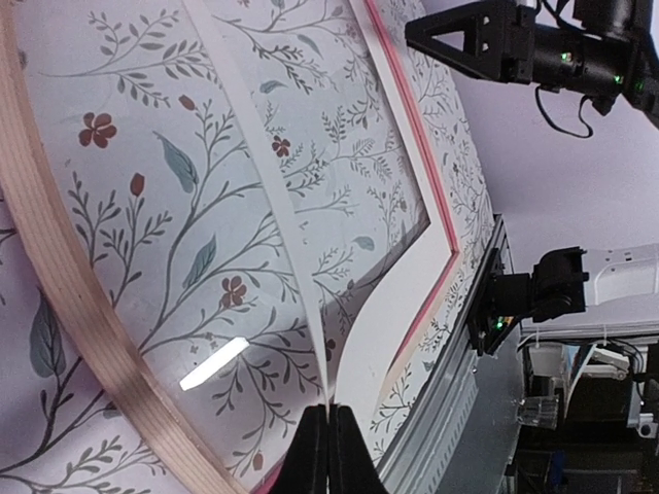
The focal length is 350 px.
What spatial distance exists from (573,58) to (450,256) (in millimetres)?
237

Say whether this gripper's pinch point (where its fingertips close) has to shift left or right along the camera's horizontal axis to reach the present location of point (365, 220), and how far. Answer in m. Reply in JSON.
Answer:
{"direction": "right", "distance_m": 0.028}

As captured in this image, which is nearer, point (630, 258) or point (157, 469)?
point (157, 469)

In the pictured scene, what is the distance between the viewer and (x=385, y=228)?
0.27 m

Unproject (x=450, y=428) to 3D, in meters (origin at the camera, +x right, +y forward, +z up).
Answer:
(0.140, 0.341, -0.210)

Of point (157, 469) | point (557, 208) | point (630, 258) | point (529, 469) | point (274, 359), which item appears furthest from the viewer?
point (529, 469)

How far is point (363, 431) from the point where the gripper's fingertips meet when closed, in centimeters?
15.6

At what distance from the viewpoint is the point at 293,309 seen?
7.53 inches

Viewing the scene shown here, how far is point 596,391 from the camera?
2.90 metres

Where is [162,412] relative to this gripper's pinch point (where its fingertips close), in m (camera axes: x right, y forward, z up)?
(-0.066, 0.025, -0.016)

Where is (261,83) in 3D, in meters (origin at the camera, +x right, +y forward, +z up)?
(-0.038, 0.189, 0.093)

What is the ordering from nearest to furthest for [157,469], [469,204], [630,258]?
[157,469] < [630,258] < [469,204]

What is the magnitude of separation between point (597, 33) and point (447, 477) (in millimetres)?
482

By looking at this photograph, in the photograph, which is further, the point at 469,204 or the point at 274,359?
the point at 469,204

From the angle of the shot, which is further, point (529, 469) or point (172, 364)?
point (529, 469)

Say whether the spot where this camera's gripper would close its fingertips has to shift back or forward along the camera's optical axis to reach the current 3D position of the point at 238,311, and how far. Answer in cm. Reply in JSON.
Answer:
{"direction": "forward", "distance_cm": 6.9}

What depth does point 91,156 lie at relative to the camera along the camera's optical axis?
0.12m

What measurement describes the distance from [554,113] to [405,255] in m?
0.44

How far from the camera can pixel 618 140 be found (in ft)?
1.43

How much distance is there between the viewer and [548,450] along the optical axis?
2602 mm

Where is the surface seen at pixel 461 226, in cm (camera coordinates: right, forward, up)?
(17.2, 42.4, 1.9)

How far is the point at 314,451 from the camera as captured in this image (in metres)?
0.07

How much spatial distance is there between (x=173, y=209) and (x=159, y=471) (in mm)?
116

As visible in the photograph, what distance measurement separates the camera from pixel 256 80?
7.37 inches

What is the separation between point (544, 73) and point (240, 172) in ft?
0.84

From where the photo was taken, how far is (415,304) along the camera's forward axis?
295mm

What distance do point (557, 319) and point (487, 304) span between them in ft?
1.18
